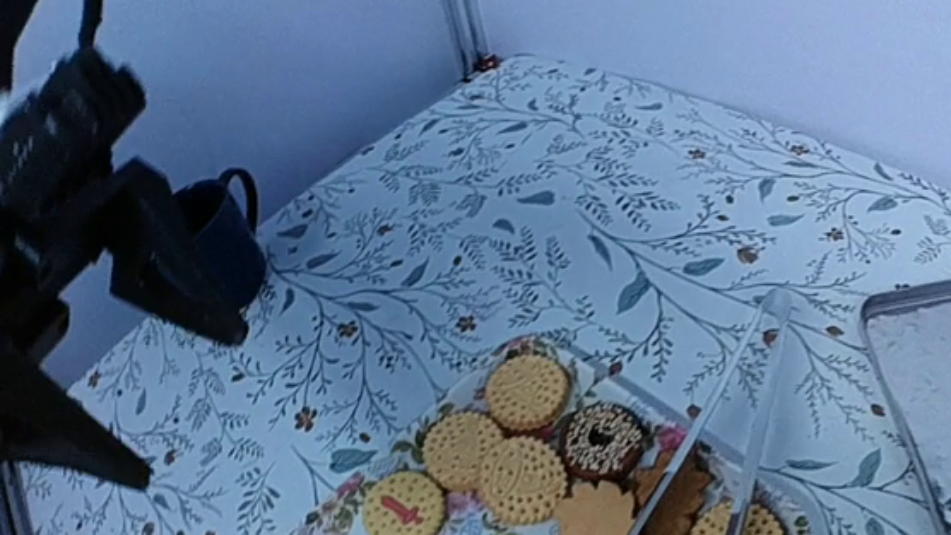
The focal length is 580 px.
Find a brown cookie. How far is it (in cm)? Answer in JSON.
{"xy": [594, 518], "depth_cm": 27.0}
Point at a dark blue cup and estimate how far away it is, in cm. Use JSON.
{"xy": [233, 258], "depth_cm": 41.3}
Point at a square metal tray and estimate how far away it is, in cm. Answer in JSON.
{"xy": [891, 305], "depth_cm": 34.4}
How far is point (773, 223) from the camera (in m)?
0.41
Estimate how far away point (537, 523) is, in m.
0.29
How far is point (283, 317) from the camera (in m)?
0.42
